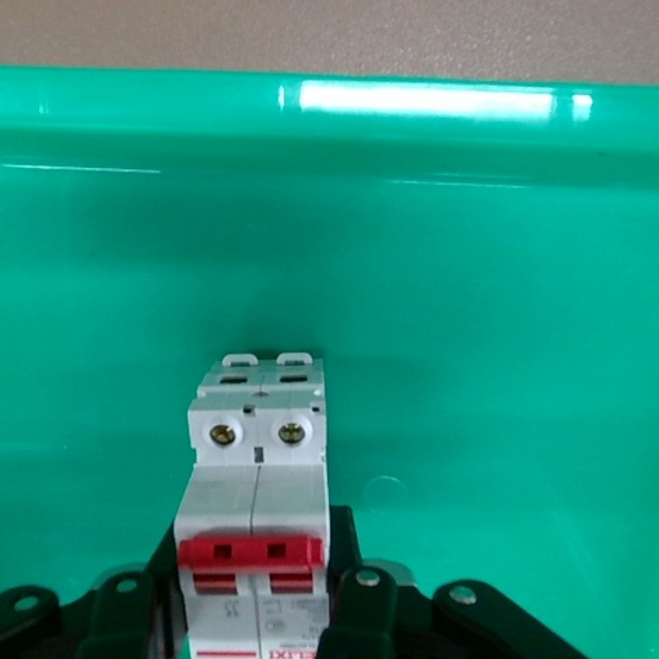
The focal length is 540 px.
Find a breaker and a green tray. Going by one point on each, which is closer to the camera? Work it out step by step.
Breaker: pixel (253, 516), depth ≈ 12.5 cm
Green tray: pixel (505, 262), depth ≈ 16.4 cm
Comparison: 12.5 < 16.4
Closer to the camera: breaker
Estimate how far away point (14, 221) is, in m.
0.169
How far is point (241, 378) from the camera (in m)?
0.163
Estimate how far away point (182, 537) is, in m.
0.125
